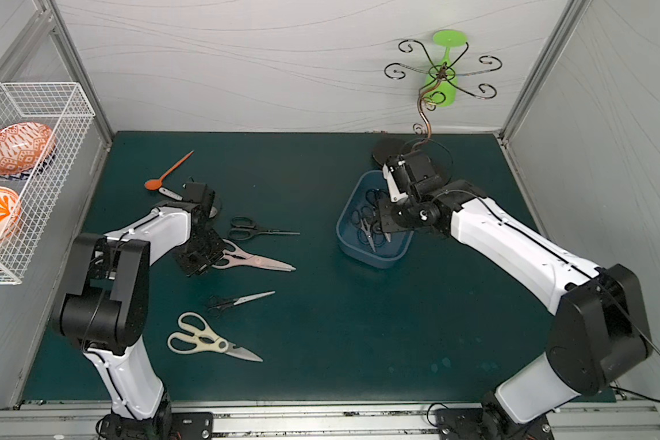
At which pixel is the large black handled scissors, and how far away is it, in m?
(242, 229), 1.030 m
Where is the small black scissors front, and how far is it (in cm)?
(216, 306), 90.5 cm
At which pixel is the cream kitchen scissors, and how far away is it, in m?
(198, 335), 0.861 m
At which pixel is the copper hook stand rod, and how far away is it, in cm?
(436, 90), 95.3 cm
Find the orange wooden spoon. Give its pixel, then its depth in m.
(157, 184), 1.117 m
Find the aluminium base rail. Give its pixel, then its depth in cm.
(10, 435), 76.3 cm
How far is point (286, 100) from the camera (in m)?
1.17
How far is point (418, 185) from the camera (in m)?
0.68
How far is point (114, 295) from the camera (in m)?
0.50
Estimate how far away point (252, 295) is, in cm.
92.1
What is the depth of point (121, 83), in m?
1.12
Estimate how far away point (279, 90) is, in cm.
115.6
